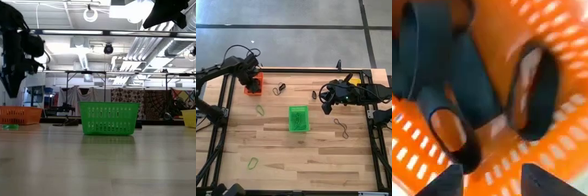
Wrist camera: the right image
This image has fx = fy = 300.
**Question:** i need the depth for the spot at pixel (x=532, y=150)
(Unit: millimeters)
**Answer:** 166 millimeters.

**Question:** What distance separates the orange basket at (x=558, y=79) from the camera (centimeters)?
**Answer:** 16.7 centimeters.

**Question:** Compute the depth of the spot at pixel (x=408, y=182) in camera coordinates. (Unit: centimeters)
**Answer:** 13.6 centimeters.

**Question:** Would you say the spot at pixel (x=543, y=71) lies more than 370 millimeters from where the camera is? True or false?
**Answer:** False.

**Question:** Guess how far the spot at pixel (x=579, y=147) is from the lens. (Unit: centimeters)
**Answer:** 14.4 centimeters.

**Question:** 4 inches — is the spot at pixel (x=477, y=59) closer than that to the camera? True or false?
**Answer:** False.

